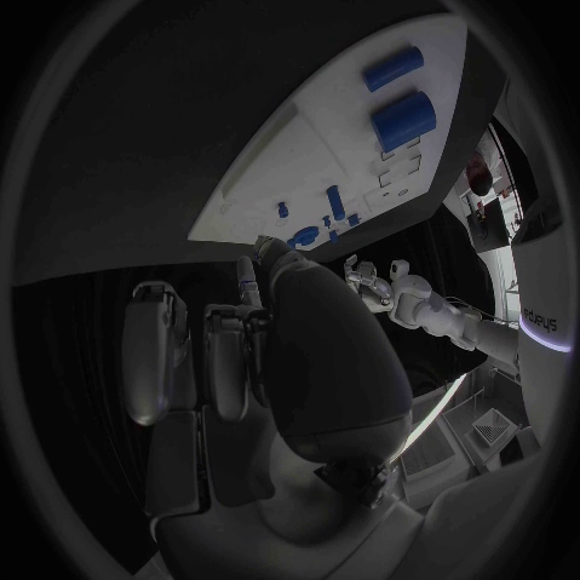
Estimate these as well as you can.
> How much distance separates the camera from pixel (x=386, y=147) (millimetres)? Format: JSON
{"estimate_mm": 121}
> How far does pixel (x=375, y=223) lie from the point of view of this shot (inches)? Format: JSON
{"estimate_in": 18.3}
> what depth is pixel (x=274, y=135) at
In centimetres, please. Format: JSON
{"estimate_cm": 11.2}
